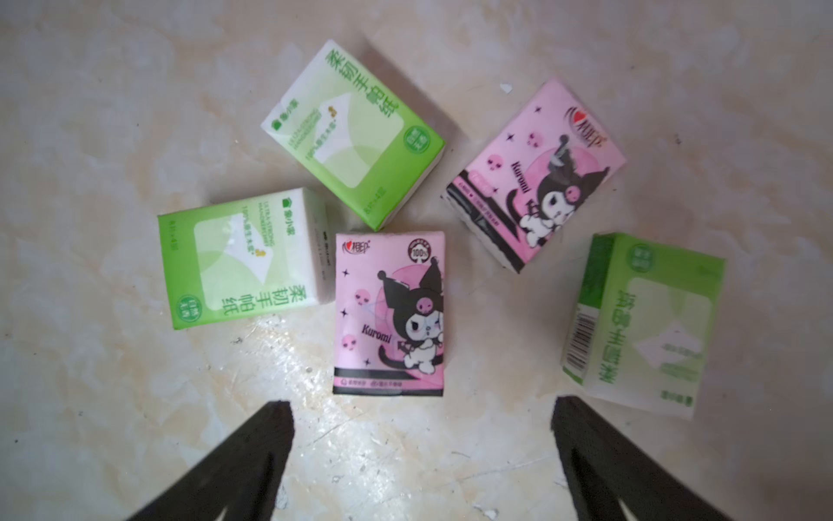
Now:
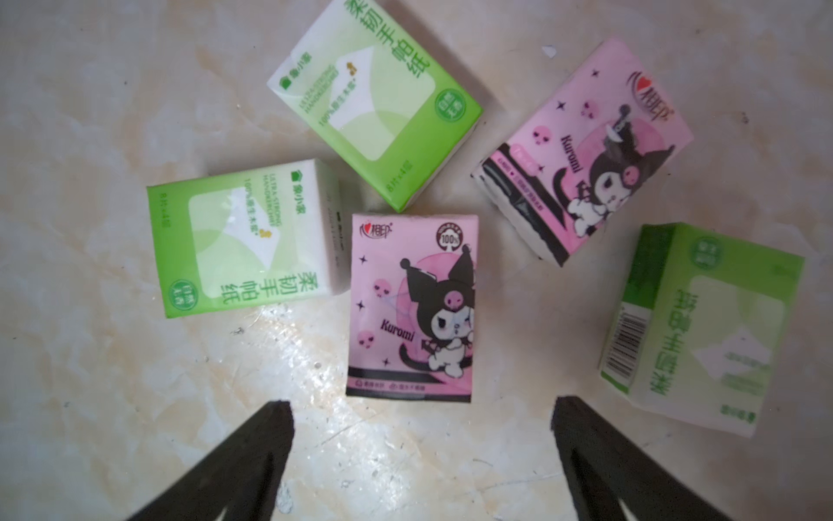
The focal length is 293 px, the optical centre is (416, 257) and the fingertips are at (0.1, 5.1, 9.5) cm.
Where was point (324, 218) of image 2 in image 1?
[311, 238]
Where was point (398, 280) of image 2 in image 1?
[376, 290]
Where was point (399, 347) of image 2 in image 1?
[378, 348]
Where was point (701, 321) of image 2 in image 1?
[640, 317]
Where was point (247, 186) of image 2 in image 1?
[244, 212]
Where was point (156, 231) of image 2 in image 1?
[166, 253]
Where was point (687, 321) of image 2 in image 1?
[628, 317]
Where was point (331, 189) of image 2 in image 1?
[317, 212]
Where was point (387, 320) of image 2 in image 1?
[367, 325]
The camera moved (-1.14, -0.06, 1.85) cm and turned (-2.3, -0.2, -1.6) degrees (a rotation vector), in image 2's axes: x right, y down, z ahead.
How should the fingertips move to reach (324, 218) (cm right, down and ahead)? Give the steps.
Match in image 1: (311, 238)
Lens distortion: small, but non-square pixels can throw off triangulation
Depth by eye ~ 12.0 cm
Right of the camera = (x - centre x) * depth / focal length = (324 - 416) * 12.0 / 293 = -3.8 cm
Down from the camera = (y - centre y) * depth / focal length = (218 - 257) * 12.0 / 293 = -1.6 cm
From the fingertips = (right, down, depth) - fingertips = (-3.8, -1.6, 12.0) - (0.1, 5.1, 9.5) = (-3.9, -6.7, 2.5) cm
Would the fingertips close on that exact spot? no
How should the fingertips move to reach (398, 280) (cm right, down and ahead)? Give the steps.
Match in image 1: (376, 290)
Lens distortion: small
Without the rotation = (376, 290) rotated by (2.3, 0.2, 1.6) degrees = (376, 277)
Parallax in x = 376 - 398 = -22 px
Pixels from centre = 376 - 416 = -40 px
Depth = (focal length * move right - pixels from centre * move ahead) / parallax = (293 * (-1.14) - (-40) * 1.85) / (-22) = (-334.02 - (-74)) / (-22) = -260.02 / (-22) = 11.8 cm
Right of the camera = (x - centre x) * depth / focal length = (398 - 416) * 11.8 / 293 = -0.7 cm
Down from the camera = (y - centre y) * depth / focal length = (280 - 257) * 11.8 / 293 = 0.9 cm
From the fingertips = (right, down, depth) - fingertips = (-0.7, 0.9, 11.8) - (0.1, 5.1, 9.5) = (-0.8, -4.2, 2.3) cm
Would the fingertips close on that exact spot? no
